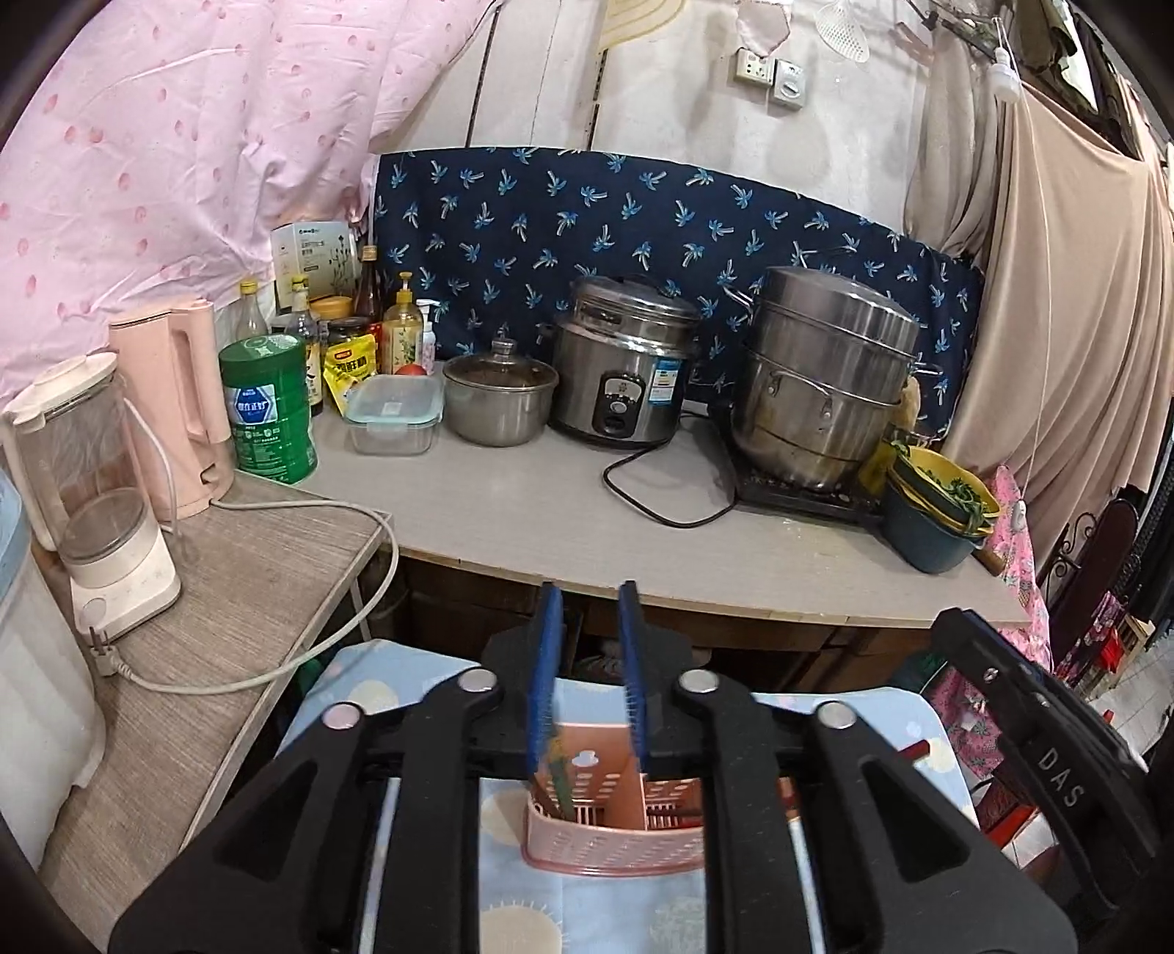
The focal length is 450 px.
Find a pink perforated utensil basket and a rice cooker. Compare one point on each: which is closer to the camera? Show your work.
Pink perforated utensil basket: pixel (621, 813), depth ~ 23.4 cm
Rice cooker: pixel (621, 362), depth ~ 67.6 cm
Compare the depths: 23.4 < 67.6
Closer: pink perforated utensil basket
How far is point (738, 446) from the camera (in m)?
0.728
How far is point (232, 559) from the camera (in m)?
0.352
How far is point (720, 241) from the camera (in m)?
0.808
